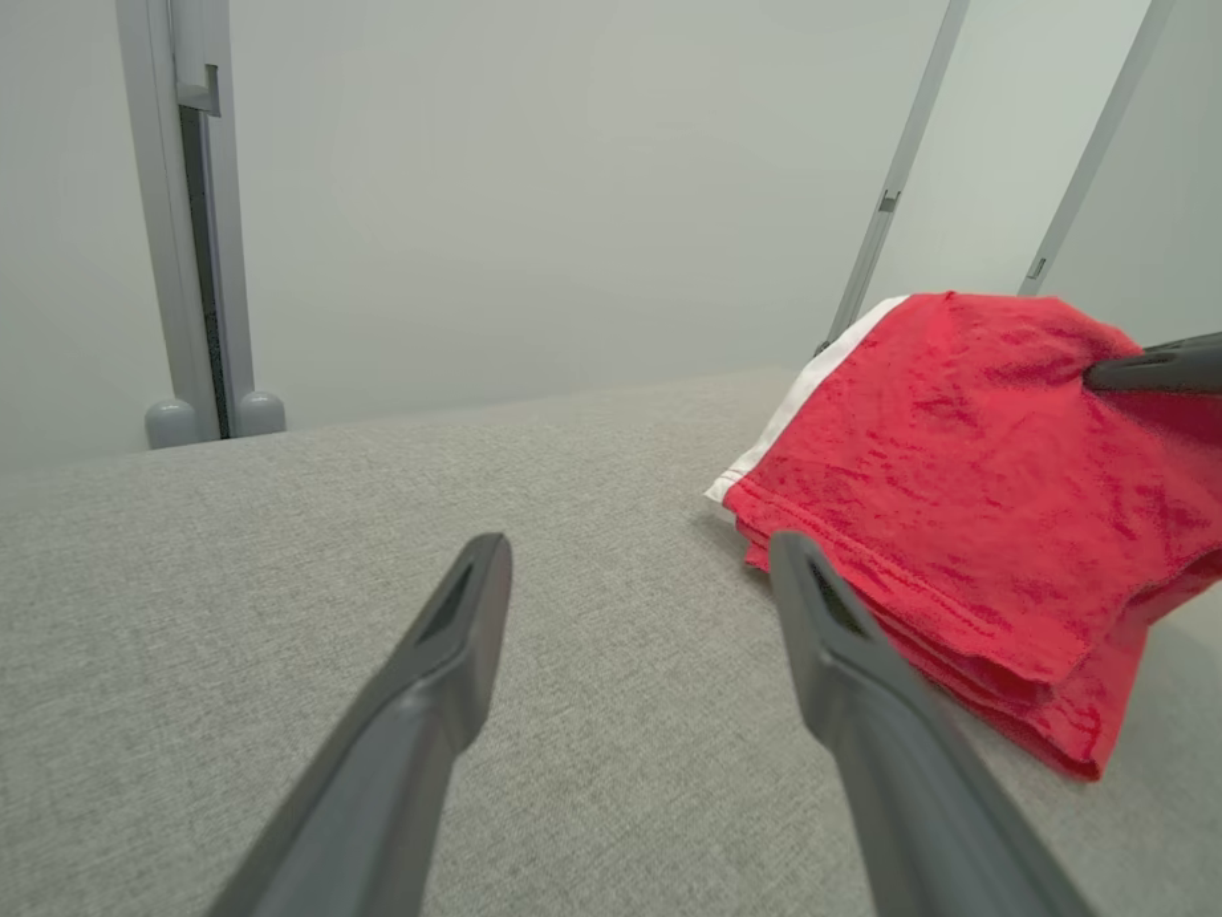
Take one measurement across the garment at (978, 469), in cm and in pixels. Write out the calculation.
True span ≈ 16.2 cm
Opposite edges: (830, 370), (1180, 604)
Span in pixels = √((1180 − 830)² + (604 − 370)²) = 421 px
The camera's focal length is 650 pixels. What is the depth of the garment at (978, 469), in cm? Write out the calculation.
Depth = focal length × true span ÷ span in pixels = 650 × 16.2 ÷ 421 = 25.0 cm
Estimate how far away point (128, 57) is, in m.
0.437
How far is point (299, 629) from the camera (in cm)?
20.5
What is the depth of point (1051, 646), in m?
0.222
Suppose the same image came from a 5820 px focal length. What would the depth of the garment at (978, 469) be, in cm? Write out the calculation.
Depth = focal length × true span ÷ span in pixels = 5820 × 16.2 ÷ 421 = 224.0 cm
